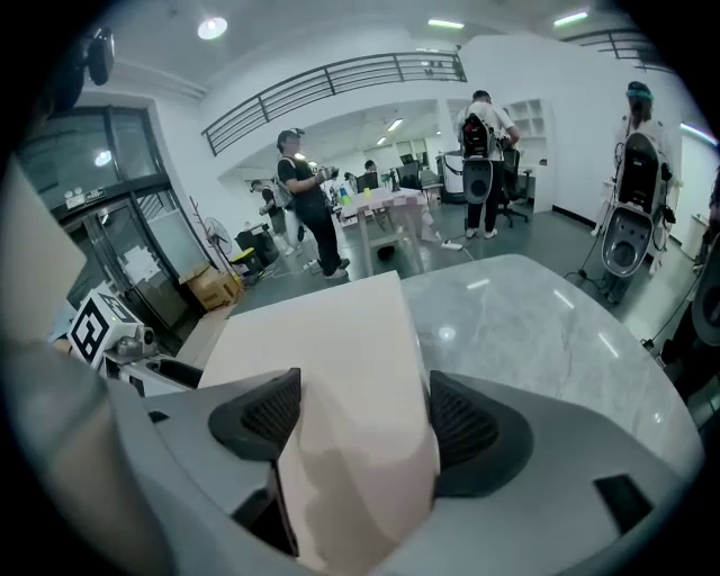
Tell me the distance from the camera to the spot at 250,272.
It's 2.74 m away.

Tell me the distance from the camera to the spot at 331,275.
It's 1.95 m away.

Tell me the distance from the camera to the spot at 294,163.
It's 1.24 m away.

